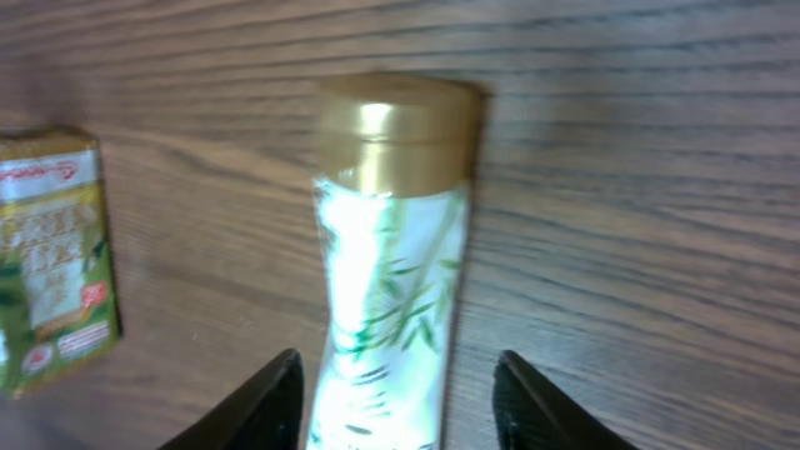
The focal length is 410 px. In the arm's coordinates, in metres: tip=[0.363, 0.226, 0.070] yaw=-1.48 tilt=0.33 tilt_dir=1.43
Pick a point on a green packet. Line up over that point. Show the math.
Green packet: pixel (59, 320)
Spot straight below the gripper: (447, 268)
Offset right in the picture ≈ -0.213 m
Offset up in the picture ≈ -0.063 m
Picture right, in the arm's axes = (cos(yaw), sin(yaw)) = (cos(-1.48), sin(-1.48)) = (0.091, -0.996)
Picture up, in the arm's axes = (-sin(yaw), cos(yaw)) = (0.996, 0.091)
Move = offset right × picture right + offset up × picture up = -0.213 × (0.091, -0.996) + (-0.063) × (0.996, 0.091) = (-0.082, 0.206) m
Target = tip + move = (0.363, 0.226) + (-0.082, 0.206) = (0.281, 0.432) m
Distance to move = √((-0.082)² + 0.206²) = 0.222 m
Lined up before moving (within 0.02 m)? 0.222 ≥ 0.02, so no
